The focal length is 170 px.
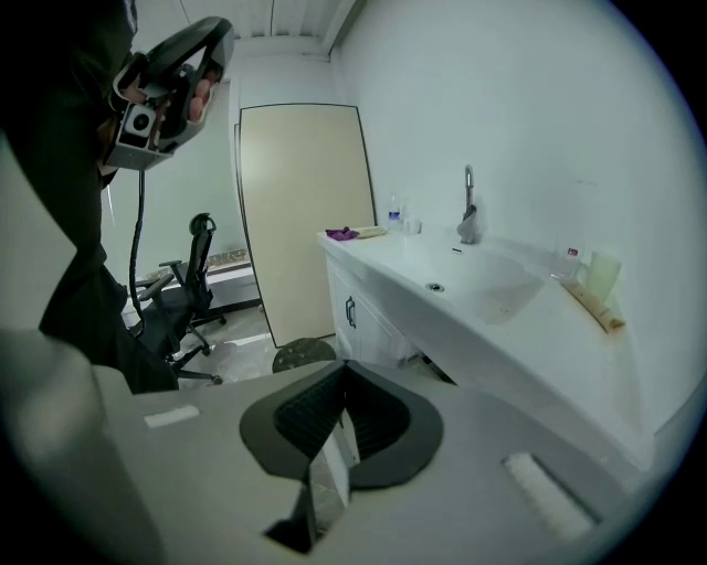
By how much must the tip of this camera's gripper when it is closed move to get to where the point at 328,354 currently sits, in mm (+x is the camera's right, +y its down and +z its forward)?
(-119, 359, 759)

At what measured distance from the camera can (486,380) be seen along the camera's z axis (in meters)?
0.165

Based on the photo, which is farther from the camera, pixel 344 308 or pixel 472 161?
pixel 344 308

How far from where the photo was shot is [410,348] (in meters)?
0.360

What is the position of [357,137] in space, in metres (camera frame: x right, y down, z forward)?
(0.044, -1.078, 1.034)

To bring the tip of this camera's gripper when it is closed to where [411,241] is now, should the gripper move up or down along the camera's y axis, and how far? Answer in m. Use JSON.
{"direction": "up", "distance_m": 0.230}

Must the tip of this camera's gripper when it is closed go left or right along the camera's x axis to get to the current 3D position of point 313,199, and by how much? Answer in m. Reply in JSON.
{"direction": "left", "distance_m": 0.256}

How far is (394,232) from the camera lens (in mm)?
837

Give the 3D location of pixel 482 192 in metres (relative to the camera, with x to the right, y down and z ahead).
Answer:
(0.459, -0.307, 0.458)

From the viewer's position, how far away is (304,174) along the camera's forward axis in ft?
3.299

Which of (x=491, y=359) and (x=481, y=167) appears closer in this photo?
(x=491, y=359)

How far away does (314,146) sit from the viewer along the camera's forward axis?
0.971m

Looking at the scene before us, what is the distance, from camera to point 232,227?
1.648 m

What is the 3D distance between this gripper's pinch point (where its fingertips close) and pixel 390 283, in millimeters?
254

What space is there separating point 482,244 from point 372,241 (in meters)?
0.450

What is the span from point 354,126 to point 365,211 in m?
0.693

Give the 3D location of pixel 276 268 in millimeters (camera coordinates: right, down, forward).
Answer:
(-526, -78, 1112)

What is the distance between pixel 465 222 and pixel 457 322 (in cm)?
42.1

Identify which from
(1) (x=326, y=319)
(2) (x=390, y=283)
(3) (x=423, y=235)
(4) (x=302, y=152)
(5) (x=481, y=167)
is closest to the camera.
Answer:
(2) (x=390, y=283)

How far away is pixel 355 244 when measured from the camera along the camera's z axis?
72.7cm

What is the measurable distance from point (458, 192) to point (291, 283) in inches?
43.99

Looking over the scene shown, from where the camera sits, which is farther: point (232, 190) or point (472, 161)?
point (232, 190)

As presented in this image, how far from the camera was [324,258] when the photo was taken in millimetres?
1183

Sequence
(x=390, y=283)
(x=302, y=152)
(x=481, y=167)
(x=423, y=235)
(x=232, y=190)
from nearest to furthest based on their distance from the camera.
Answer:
1. (x=390, y=283)
2. (x=481, y=167)
3. (x=423, y=235)
4. (x=302, y=152)
5. (x=232, y=190)

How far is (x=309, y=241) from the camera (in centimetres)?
112.9

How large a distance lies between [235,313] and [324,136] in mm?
1973

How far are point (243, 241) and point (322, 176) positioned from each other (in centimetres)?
131.9
